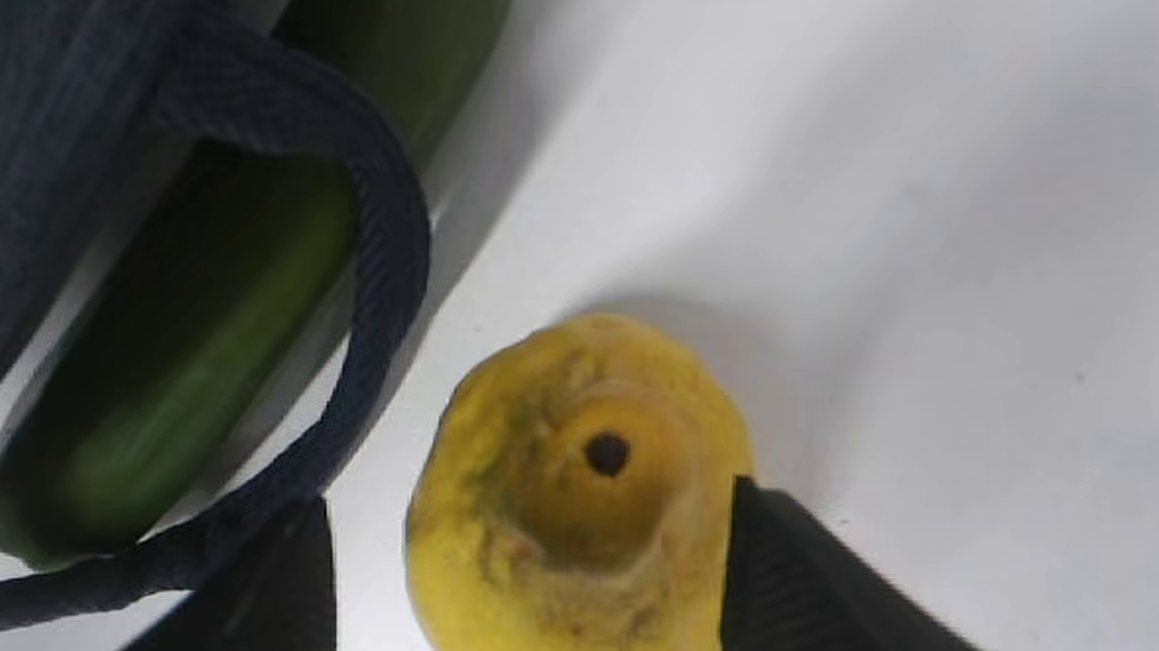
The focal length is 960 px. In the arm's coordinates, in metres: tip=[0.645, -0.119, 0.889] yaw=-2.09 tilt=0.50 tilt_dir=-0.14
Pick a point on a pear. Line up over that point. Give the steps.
Pear: pixel (577, 516)
Where the gripper would land: (567, 526)
Gap right in the image: about 0.001 m
Gap up in the image: about 0.002 m
Image right, in the arm's axes = (cos(yaw), sin(yaw)) = (cos(-2.09), sin(-2.09)) = (-0.496, -0.868)
Image up, in the arm's axes = (-sin(yaw), cos(yaw)) = (0.868, -0.496)
Move = gap right * image right + gap up * image up = 0.001 * (-0.496, -0.868) + 0.002 * (0.868, -0.496) = (0.001, -0.002) m
New position = tip + move = (0.645, -0.119) + (0.001, -0.002) = (0.646, -0.121) m
Length of the move = sqrt(0.001^2 + (-0.002)^2) = 0.002 m
Lined up before the move (within 0.02 m)? 0.002 < 0.02, so yes
